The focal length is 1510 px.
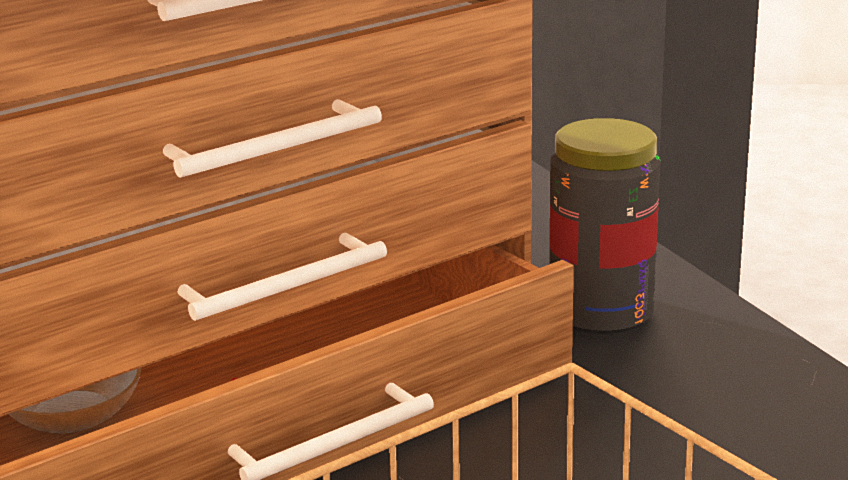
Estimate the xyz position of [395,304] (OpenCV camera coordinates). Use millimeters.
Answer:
(-23, 52, 1212)

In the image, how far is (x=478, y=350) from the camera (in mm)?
1052

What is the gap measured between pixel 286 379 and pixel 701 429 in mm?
298

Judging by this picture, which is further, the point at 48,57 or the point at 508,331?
the point at 508,331

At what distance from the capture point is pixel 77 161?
0.870 metres

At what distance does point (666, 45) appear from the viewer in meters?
2.308

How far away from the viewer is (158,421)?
906 millimetres

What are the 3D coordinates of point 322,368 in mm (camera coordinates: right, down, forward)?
(-65, 83, 971)

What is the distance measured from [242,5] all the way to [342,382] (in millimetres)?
253

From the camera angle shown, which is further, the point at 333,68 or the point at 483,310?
the point at 483,310

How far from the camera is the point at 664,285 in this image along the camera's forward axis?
125.3 cm

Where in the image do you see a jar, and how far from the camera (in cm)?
[606,220], 113.2 cm

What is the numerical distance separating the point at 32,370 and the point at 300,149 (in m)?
0.215

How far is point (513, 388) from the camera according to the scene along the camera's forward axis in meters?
0.908

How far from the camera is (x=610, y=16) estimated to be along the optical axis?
2.429 m

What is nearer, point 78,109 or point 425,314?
point 78,109

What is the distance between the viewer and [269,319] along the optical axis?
0.992m

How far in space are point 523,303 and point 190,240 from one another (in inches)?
10.03
